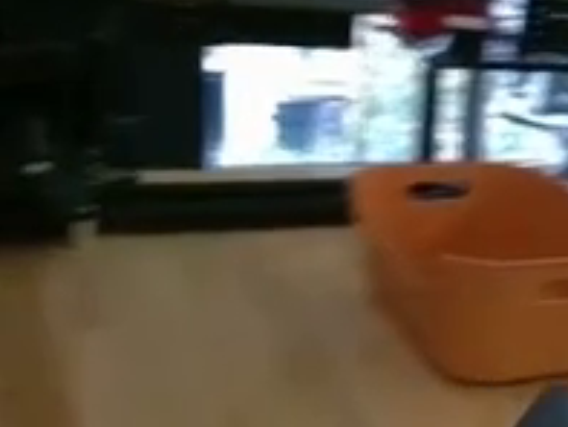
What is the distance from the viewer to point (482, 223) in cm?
68.6

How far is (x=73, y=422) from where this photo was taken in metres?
0.488

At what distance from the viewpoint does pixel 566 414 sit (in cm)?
9.0

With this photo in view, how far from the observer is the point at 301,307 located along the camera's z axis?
62.7 cm

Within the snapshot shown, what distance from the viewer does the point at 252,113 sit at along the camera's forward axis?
3.753 metres

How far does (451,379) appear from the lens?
0.528 m

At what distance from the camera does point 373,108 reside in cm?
366.2

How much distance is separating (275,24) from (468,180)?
54.6 centimetres

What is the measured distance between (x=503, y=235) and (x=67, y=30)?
0.321 metres

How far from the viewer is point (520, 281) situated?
0.484 metres

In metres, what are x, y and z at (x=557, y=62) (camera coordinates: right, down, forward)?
(0.737, -0.412, 2.452)

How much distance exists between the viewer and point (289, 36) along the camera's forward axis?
3.876 feet

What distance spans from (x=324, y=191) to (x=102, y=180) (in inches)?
7.07

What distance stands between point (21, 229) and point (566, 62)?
2.004m

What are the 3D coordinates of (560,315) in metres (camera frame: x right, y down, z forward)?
(0.153, 0.057, 0.500)

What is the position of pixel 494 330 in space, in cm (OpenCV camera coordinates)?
(11.5, 6.4, 49.9)
